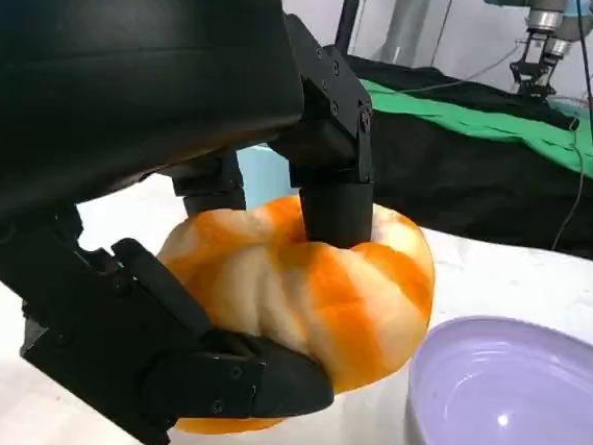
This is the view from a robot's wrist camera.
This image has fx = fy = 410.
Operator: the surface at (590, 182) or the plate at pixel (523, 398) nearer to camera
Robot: The plate at pixel (523, 398) is closest.
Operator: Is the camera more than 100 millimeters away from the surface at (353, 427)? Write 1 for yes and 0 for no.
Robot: 1
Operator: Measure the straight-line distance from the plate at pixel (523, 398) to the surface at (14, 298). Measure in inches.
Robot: Close to 13.4 inches.
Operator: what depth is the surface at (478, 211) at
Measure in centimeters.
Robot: Depth: 70.7 centimeters.
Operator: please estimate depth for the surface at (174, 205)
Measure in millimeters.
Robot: Depth: 441 millimeters.
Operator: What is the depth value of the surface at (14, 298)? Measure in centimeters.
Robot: Approximately 27.1 centimeters.
